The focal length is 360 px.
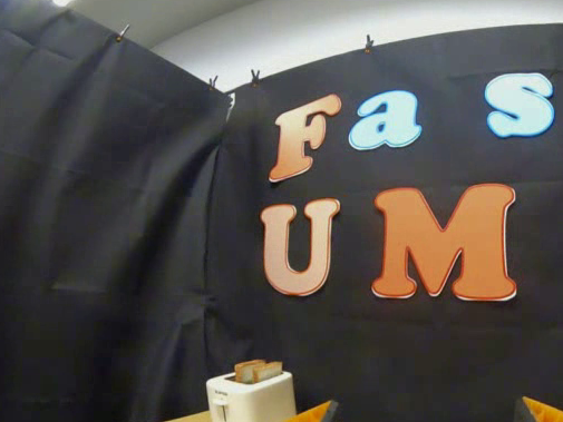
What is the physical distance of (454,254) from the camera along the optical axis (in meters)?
0.730

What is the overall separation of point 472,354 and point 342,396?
0.366 meters

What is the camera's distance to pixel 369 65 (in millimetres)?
1160

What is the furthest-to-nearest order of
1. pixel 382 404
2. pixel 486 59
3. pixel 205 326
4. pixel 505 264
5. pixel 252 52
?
pixel 252 52 > pixel 205 326 > pixel 486 59 > pixel 382 404 > pixel 505 264

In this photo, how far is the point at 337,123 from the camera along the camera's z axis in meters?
1.130

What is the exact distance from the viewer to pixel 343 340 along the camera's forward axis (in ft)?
2.815

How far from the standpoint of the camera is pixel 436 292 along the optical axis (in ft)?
2.408

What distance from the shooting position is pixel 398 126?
971mm

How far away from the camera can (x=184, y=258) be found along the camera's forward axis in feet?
4.030

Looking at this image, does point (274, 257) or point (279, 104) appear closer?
point (274, 257)

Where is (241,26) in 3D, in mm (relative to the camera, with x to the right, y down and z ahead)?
(-366, -1258, 1955)

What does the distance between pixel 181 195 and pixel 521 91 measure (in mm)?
1135

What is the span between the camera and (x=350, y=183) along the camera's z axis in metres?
0.998

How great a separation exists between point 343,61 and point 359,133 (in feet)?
1.387

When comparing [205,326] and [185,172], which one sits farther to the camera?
[185,172]

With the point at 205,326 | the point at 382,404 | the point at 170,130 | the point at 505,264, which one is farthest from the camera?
the point at 170,130

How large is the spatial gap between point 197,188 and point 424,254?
2.930 feet

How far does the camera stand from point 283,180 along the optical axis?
3.881 ft

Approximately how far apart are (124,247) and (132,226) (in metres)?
0.081

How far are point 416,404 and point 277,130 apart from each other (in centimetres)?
108.5

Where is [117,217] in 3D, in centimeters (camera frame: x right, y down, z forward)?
(-53.0, 0.4, 107.4)

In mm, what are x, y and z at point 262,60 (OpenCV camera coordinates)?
(-154, -805, 1616)

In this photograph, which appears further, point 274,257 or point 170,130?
point 170,130
